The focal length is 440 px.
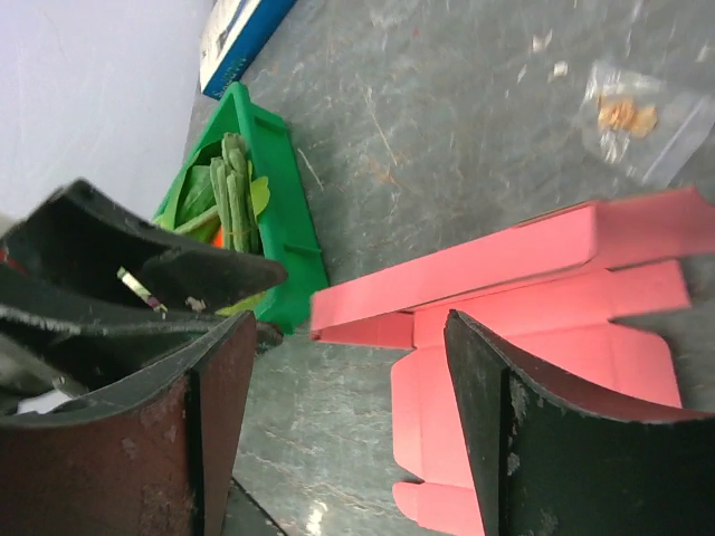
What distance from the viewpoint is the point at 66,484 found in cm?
5.4

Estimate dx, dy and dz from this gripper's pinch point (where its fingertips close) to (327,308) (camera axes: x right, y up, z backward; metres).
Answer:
(-0.012, -0.002, -0.075)

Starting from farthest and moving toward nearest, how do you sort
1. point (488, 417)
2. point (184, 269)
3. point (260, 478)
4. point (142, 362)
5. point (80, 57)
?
point (80, 57)
point (260, 478)
point (184, 269)
point (142, 362)
point (488, 417)

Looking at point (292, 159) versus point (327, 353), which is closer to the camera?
point (327, 353)

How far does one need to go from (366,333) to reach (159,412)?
0.17 metres

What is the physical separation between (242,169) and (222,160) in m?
0.02

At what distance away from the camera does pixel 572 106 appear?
9.01 inches

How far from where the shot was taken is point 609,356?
0.19 metres

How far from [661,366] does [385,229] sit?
18.9 centimetres

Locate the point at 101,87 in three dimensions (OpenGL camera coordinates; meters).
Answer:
(-0.390, 0.277, -0.662)

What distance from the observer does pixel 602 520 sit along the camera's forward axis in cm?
6.3

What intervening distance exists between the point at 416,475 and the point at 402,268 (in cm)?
15.0

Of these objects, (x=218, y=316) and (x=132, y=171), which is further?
(x=132, y=171)

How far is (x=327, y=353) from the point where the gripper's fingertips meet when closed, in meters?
0.21

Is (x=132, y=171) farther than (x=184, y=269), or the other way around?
(x=132, y=171)

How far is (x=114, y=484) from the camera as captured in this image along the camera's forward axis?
2.45 inches

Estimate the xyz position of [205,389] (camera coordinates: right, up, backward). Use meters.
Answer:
(-0.034, -0.028, -0.099)

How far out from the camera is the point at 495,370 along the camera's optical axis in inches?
3.89

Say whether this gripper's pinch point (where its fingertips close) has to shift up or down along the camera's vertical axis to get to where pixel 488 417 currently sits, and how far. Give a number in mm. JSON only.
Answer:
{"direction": "down", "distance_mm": 17}

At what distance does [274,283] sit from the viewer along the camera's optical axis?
0.25 m

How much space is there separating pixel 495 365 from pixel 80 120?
751mm

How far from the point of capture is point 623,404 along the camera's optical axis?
7.2 centimetres

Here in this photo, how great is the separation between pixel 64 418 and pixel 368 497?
0.891 ft

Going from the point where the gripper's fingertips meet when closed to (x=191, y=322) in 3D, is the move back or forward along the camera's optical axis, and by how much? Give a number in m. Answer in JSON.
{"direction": "forward", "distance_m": 0.046}

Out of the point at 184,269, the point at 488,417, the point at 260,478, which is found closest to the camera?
the point at 488,417

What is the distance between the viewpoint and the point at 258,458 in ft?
1.32

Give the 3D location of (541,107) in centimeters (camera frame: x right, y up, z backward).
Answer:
(10.4, 9.0, -24.2)
